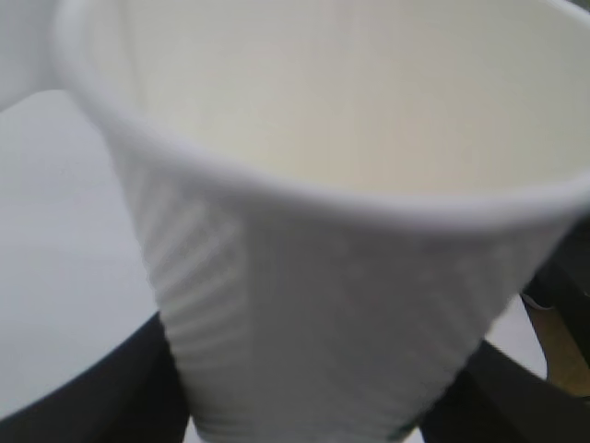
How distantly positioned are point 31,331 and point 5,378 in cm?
3.7

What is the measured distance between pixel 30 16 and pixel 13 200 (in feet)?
0.93

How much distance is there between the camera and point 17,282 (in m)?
0.34

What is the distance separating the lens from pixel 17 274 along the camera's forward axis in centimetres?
34.5

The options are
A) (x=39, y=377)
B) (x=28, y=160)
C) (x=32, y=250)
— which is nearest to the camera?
(x=39, y=377)

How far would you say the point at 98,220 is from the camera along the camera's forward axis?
16.09 inches

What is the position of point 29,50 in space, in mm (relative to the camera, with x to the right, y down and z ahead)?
(-342, -201, 591)

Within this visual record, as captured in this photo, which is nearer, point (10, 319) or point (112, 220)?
point (10, 319)

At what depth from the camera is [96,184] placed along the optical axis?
458mm

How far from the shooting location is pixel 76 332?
30.4 cm

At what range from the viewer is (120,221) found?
409 millimetres

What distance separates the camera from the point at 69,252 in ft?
1.21

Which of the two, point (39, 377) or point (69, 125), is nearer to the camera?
point (39, 377)

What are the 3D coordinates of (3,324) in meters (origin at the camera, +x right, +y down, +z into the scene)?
(-0.195, 0.078, 0.305)

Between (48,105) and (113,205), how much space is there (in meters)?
0.27

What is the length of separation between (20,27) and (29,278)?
381 millimetres

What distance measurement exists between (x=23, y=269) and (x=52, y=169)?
0.16 m

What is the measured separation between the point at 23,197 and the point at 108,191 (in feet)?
0.24

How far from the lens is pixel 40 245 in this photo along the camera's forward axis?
0.37 meters

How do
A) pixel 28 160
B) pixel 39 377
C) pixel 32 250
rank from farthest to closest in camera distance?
pixel 28 160 > pixel 32 250 > pixel 39 377

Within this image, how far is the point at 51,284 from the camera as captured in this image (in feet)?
1.11

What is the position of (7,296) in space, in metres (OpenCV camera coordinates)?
(-0.205, 0.064, 0.326)
